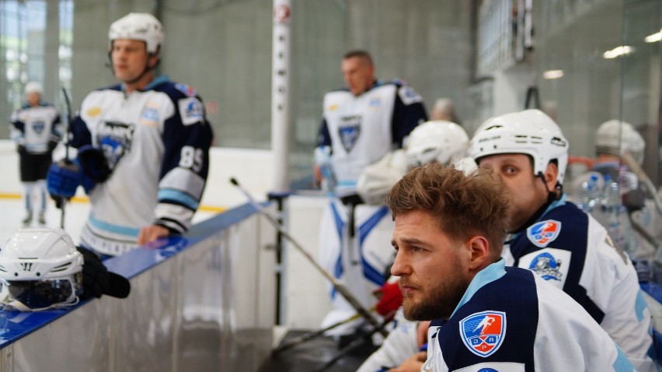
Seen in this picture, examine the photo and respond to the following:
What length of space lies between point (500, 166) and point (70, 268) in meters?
1.05

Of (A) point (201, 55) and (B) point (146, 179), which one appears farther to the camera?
(A) point (201, 55)

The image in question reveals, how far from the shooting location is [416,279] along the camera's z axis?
1310 millimetres

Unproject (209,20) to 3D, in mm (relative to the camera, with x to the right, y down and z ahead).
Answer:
(-1739, -2361, 11961)

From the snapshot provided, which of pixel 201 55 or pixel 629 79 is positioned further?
pixel 201 55

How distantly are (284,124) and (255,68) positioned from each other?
643cm

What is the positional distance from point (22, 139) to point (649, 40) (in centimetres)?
856

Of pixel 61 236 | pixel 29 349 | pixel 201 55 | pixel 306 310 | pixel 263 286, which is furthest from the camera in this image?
pixel 201 55

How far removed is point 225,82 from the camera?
38.9 feet

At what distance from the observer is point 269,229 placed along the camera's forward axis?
4.32m

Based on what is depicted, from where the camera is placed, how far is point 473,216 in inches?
51.6

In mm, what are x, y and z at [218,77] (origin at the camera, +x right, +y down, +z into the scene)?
(-1594, -1539, 11875)

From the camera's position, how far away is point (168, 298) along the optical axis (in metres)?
2.32

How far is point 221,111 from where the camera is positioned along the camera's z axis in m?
11.8

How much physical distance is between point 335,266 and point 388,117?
88cm

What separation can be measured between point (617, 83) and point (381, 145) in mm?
1913

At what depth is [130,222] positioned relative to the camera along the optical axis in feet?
10.1

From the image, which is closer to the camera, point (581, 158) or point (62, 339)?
point (62, 339)

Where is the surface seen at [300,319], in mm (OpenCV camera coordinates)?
(-180, 780, 4895)

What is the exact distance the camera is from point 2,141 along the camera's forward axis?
37.6 ft

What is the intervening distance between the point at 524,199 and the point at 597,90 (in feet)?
5.14

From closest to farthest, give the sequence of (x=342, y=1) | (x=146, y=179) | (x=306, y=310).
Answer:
(x=146, y=179) → (x=306, y=310) → (x=342, y=1)

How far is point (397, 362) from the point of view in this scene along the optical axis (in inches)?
94.1
